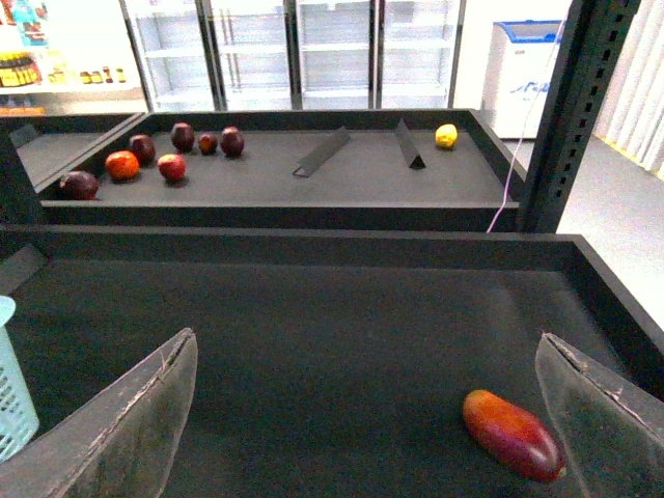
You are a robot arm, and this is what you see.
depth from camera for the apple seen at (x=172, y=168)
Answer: Approximately 115 cm.
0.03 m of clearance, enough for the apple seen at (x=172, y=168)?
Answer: Nope.
